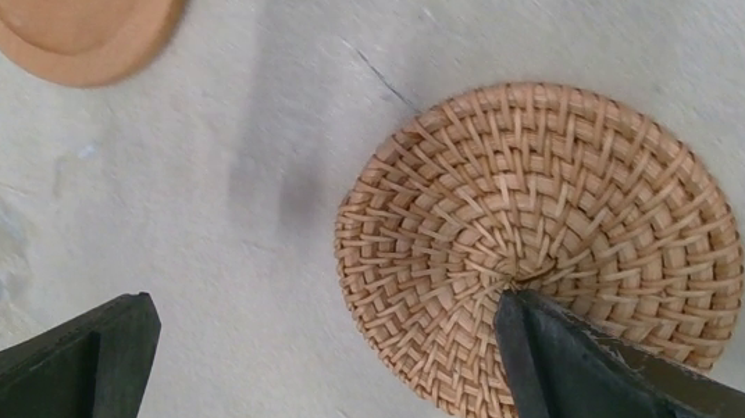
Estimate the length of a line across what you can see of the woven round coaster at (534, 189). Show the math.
Actual span ≈ 9.7 cm
Opposite edges: (352, 311), (716, 187)
Apparent span = sqrt((716 - 352)^2 + (311 - 187)^2) = 385 px
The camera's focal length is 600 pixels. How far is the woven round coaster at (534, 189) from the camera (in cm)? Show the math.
Depth = focal length * actual span / apparent span = 600 * 9.7 / 385 = 15.1 cm
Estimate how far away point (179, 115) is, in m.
0.18
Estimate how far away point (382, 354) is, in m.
0.17
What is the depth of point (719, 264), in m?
0.13
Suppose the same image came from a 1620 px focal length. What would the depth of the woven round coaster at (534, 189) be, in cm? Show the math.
Depth = focal length * actual span / apparent span = 1620 * 9.7 / 385 = 40.8 cm
